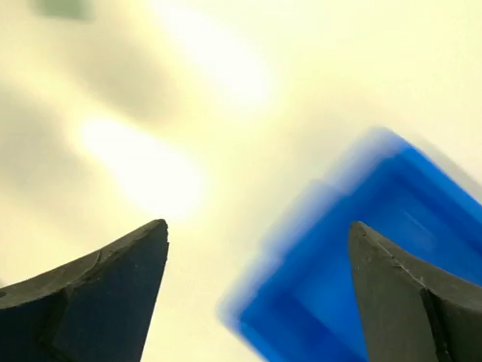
Would a move to the left bring the gripper in line with the blue bin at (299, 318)? (Y/N) N
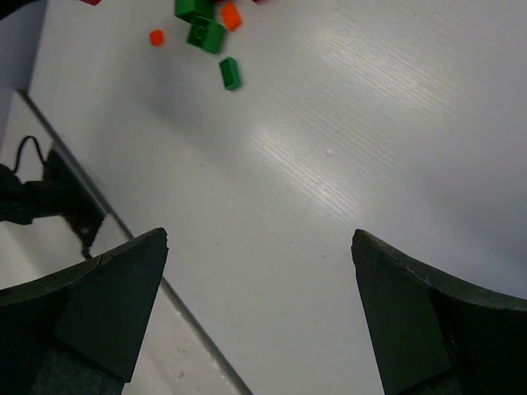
Would a move to the left bring the gripper in line with the green brick at (227, 66)? (Y/N) Y
